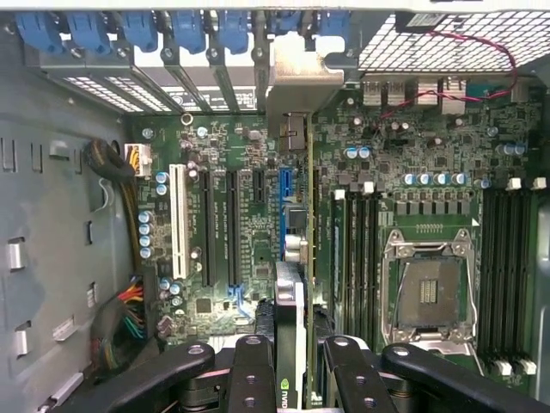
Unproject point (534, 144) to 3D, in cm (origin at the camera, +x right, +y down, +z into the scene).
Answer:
(21.0, -5.3, 26.9)

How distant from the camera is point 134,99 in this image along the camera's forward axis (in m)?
0.209

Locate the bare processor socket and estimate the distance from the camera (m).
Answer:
(428, 292), 0.275 m

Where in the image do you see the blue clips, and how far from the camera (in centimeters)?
(190,29), 13.7 centimeters

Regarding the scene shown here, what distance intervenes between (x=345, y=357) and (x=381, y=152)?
201 millimetres

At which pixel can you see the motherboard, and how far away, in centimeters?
(231,146), 26.2 centimeters

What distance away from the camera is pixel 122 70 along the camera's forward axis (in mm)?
154

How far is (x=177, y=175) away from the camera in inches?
9.87

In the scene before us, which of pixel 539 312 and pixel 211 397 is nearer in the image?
pixel 211 397

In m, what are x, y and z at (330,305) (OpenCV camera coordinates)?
(0.045, 0.077, 0.272)

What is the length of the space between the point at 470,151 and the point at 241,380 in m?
0.263

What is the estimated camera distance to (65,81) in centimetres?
16.6

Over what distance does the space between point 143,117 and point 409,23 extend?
0.199m

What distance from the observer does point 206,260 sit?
266 millimetres

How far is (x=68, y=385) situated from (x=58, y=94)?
0.503 ft

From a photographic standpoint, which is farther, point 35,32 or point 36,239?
point 36,239

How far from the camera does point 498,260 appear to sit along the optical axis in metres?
0.271

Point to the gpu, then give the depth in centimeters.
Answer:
[289,327], 12.6 centimeters

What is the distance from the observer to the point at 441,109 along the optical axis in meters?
0.236

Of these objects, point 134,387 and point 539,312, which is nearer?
point 134,387

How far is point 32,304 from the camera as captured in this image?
154 mm
